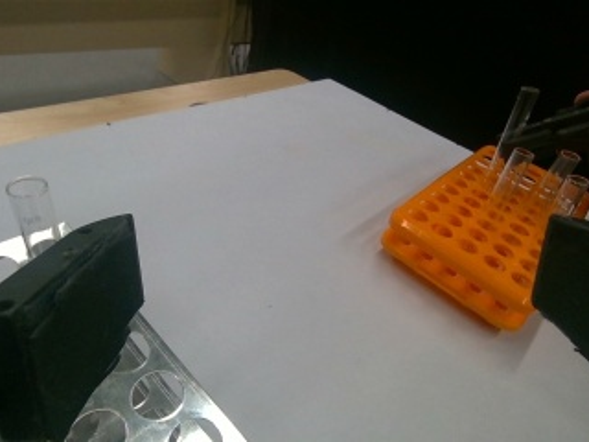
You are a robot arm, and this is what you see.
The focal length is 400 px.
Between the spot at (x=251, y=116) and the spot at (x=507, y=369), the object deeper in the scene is the spot at (x=251, y=116).
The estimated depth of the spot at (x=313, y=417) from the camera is 9 inches.
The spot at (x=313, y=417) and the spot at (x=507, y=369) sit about 6 inches from each other.
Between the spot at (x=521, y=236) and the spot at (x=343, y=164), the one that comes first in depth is the spot at (x=521, y=236).
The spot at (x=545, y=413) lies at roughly 10 inches from the camera.
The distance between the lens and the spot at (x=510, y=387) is 11 inches.
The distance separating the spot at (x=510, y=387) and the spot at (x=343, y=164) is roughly 11 inches.
